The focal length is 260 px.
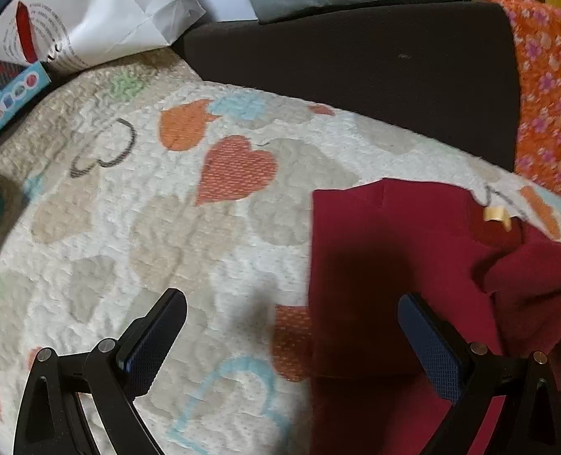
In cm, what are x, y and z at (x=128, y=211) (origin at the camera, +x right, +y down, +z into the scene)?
(-16.3, -1.7, 24.0)

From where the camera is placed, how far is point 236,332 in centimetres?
19.3

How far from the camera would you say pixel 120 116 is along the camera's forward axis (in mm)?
324

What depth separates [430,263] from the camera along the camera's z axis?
0.208m

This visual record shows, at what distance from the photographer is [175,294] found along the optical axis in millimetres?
101

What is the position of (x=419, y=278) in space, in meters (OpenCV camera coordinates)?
(0.124, 0.046, 0.202)

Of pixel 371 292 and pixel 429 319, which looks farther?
pixel 371 292

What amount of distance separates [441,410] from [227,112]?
16.44 inches

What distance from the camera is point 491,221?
0.225m

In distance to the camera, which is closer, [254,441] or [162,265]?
[254,441]

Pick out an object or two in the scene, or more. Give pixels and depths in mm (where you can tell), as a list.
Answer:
- heart-patterned quilt (148, 218): 238 mm
- dark cushion (357, 60): 303 mm
- tan label (494, 213): 223 mm
- dark red garment (386, 252): 216 mm
- white paper bag (85, 14)

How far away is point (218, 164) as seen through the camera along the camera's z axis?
27.5 centimetres

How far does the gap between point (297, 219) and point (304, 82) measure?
0.249m

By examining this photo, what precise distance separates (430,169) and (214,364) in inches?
12.55

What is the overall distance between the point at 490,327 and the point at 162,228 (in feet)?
1.103

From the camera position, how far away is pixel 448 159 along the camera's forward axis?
0.292m

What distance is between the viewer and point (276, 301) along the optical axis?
0.207 m

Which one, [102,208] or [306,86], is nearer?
[102,208]
